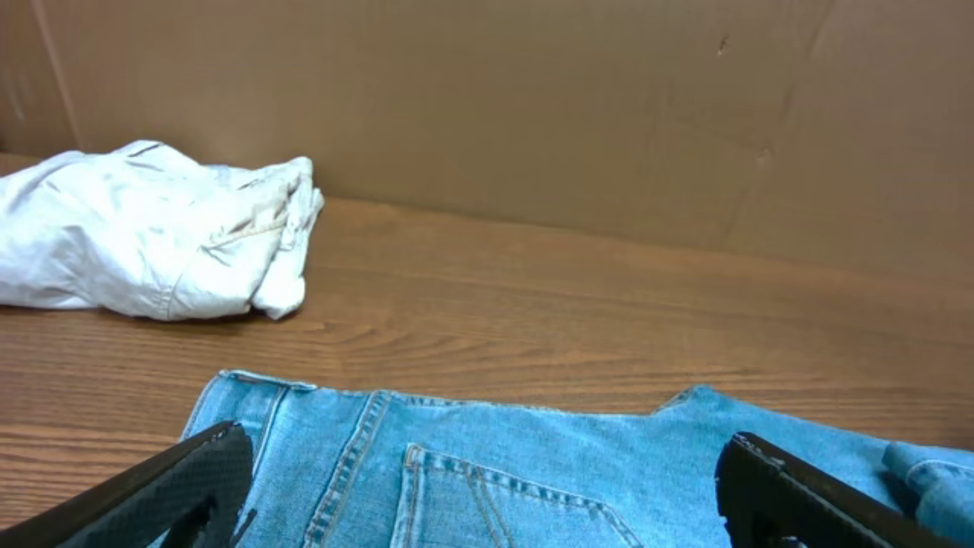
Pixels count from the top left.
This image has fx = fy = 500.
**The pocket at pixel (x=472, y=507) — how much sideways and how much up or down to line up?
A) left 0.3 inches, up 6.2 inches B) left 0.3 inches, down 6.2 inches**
B

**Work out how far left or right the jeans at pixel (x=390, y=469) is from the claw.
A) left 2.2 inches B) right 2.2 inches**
A

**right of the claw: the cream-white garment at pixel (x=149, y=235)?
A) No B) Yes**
A

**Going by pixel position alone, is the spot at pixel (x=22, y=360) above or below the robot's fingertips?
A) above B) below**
A

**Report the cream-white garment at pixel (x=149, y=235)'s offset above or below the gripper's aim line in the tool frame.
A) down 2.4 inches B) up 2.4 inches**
A

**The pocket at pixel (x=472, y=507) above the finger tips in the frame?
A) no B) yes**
A

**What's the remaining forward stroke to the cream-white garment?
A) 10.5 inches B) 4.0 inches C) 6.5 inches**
A

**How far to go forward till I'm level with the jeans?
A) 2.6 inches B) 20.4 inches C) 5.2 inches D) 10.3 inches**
C

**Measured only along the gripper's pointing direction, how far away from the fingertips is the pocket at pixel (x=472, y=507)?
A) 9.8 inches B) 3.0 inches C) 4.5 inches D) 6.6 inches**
C

